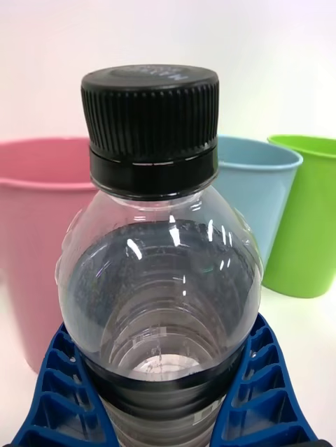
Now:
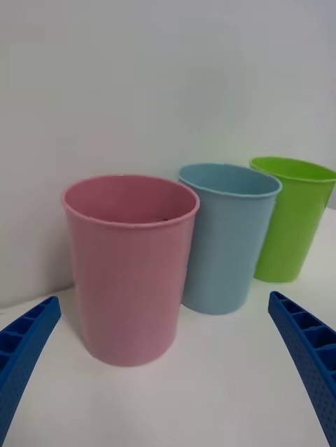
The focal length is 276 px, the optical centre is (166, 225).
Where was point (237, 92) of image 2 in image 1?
[256, 43]
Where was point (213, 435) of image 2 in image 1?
out of view
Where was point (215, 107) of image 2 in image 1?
[225, 63]
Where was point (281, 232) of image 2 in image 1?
[304, 227]
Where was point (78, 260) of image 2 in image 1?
out of view
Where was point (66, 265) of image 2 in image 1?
hidden
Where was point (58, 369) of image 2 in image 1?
out of view
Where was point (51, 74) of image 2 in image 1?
out of view
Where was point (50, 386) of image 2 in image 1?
out of view
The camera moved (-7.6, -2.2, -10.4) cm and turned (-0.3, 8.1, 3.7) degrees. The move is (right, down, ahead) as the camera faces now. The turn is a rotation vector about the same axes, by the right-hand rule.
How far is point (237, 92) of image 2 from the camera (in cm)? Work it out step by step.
In image 1: (256, 43)
Lens distortion: small
With the camera's turn undone = (256, 43) rotated by (0.3, -8.1, -3.7) degrees = (203, 43)
Disparity in y = 43 - 92 = -49 px
Pixels from centre = 43 - 225 = -182 px
Depth = (focal length × move down - pixels from centre × move ahead) / disparity = (276 × (-2.2) - (-182) × (-10.4)) / (-49) = (-607.2 - 1892.8) / (-49) = -2500 / (-49) = 51.0 cm
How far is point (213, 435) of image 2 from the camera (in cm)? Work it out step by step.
In image 1: out of view, so can't triangulate
Estimated depth ≈ 30.4 cm
